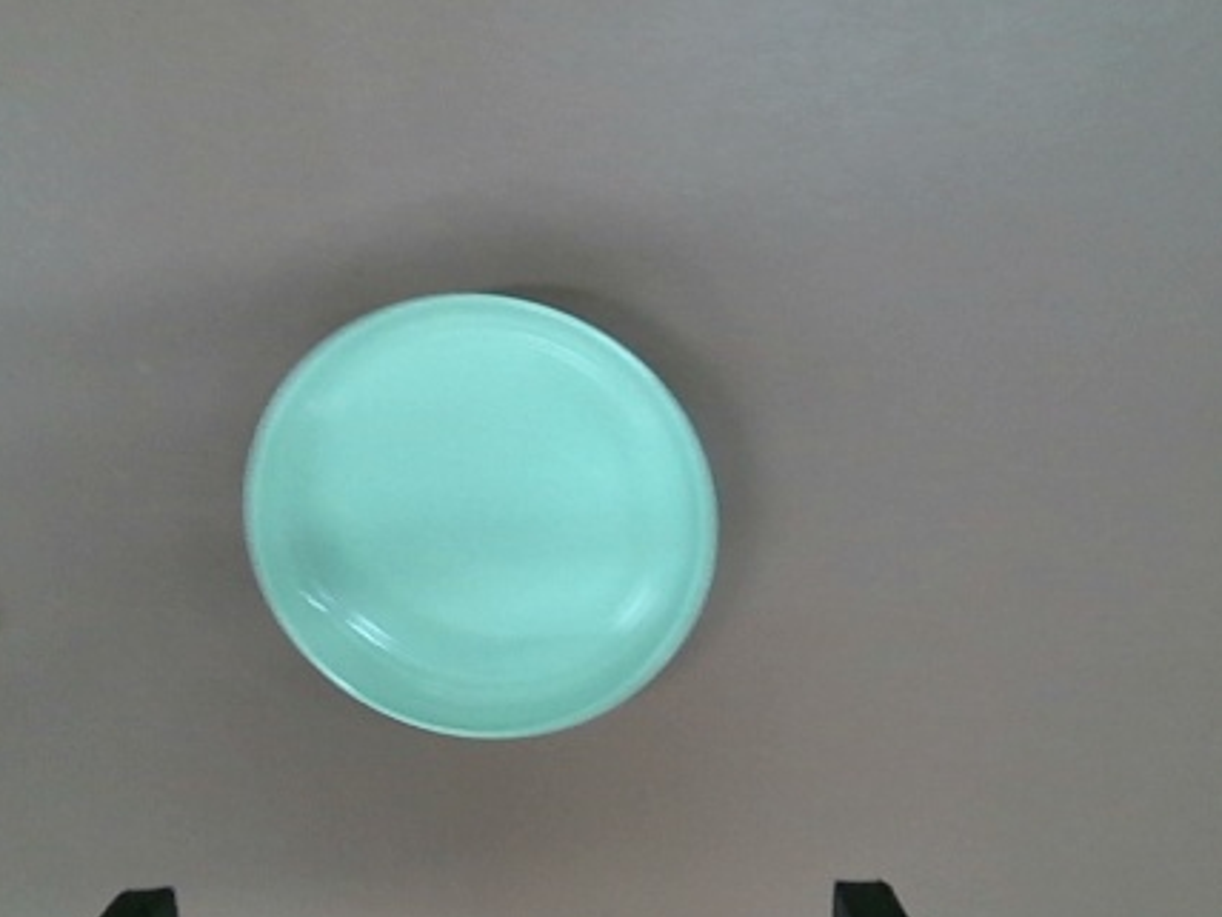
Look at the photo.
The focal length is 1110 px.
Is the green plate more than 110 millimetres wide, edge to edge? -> yes
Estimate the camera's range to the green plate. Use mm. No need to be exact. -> about 491 millimetres
